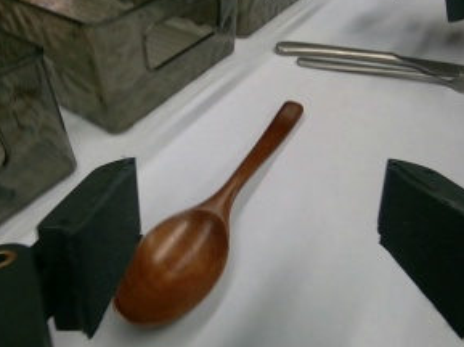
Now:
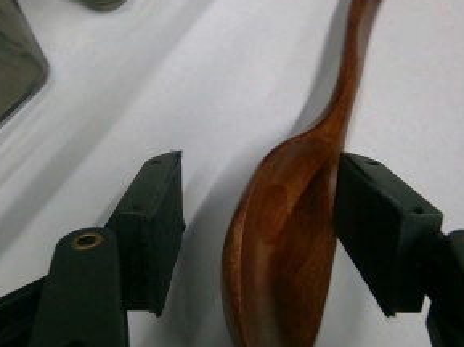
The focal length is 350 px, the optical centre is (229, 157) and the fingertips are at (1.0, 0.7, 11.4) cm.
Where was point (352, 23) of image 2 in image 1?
[256, 146]
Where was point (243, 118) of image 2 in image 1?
[186, 198]
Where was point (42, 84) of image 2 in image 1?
[70, 174]
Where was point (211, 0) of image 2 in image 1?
[183, 129]
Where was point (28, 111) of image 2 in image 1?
[59, 189]
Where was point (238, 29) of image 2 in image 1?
[196, 147]
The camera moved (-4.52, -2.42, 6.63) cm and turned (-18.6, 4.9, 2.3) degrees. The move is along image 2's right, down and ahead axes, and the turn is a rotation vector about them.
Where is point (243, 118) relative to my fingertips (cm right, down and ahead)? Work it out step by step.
In image 1: (186, 198)
Lens distortion: small
With the camera's turn undone = (186, 198) rotated by (18.6, -4.9, -2.3) degrees = (154, 85)
Disparity in x = 154 - 243 = -89 px
Pixels from centre = 154 - 229 = -75 px
Depth = (focal length * move right - pixels from centre * move ahead) / disparity = (350 * (-4.52) - (-75) * 6.63) / (-89) = (-1582 - (-497.25)) / (-89) = -1084.75 / (-89) = 12.2 cm
Right of the camera = (x - centre x) * depth / focal length = (243 - 229) * 12.2 / 350 = 0.5 cm
Down from the camera = (y - centre y) * depth / focal length = (118 - 157) * 12.2 / 350 = -1.4 cm
From the fingertips = (right, down, depth) - fingertips = (0.5, -1.4, 12.2) - (1.0, 0.7, 11.4) = (-0.5, -2.1, 0.8) cm
Would the fingertips close on that exact spot? maybe
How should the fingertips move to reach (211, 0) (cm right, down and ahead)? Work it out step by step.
In image 1: (183, 129)
Lens distortion: small
With the camera's turn undone = (183, 129) rotated by (18.6, -4.9, -2.3) degrees = (143, 8)
Disparity in x = 143 - 211 = -68 px
Pixels from centre = 143 - 229 = -86 px
Depth = (focal length * move right - pixels from centre * move ahead) / disparity = (350 * (-4.52) - (-86) * 6.63) / (-68) = (-1582 - (-570.18)) / (-68) = -1011.82 / (-68) = 14.9 cm
Right of the camera = (x - centre x) * depth / focal length = (211 - 229) * 14.9 / 350 = -0.8 cm
Down from the camera = (y - centre y) * depth / focal length = (0 - 157) * 14.9 / 350 = -6.7 cm
From the fingertips = (right, down, depth) - fingertips = (-0.8, -6.7, 14.9) - (1.0, 0.7, 11.4) = (-1.8, -7.4, 3.5) cm
Would the fingertips close on that exact spot? no
